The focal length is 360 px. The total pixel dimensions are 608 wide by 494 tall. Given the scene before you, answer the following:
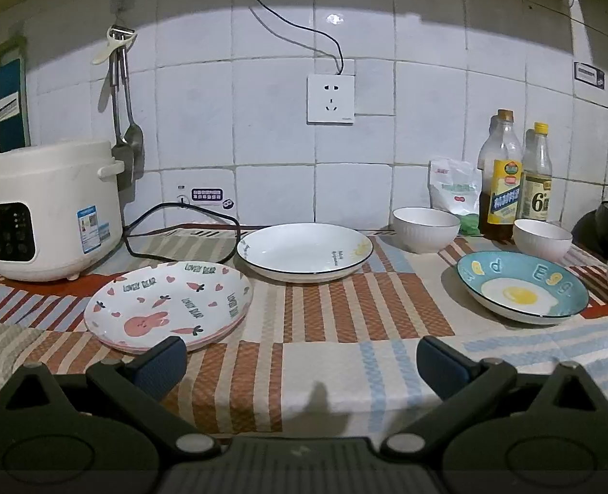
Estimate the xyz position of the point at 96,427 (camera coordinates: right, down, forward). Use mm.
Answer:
(-41, 36, 57)

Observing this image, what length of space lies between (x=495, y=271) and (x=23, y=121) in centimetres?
96.7

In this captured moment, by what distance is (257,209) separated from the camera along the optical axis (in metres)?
0.699

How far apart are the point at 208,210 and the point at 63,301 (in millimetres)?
345

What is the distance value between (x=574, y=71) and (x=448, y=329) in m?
0.721

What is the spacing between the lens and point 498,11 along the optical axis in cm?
54.9

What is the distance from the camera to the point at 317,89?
615 millimetres

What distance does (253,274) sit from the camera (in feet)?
1.702

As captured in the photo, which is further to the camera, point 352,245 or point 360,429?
point 352,245

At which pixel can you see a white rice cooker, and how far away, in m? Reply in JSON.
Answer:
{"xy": [48, 209], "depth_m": 0.415}

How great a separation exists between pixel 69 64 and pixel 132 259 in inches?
17.99

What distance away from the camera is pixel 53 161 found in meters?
0.410

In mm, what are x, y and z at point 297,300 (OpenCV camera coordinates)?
(-7, 66, 448)

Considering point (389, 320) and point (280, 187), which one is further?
point (280, 187)

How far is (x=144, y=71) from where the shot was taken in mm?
591

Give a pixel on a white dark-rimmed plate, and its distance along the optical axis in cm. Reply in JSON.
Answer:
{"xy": [305, 251], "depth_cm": 57.6}

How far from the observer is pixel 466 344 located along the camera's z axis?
13.68 inches

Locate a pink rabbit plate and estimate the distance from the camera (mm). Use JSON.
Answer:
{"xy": [169, 307], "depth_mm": 415}

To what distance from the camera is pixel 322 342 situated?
364mm

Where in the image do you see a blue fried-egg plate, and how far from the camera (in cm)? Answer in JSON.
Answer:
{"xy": [523, 291], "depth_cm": 43.6}

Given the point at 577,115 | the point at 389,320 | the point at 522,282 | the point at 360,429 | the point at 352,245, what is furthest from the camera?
the point at 577,115
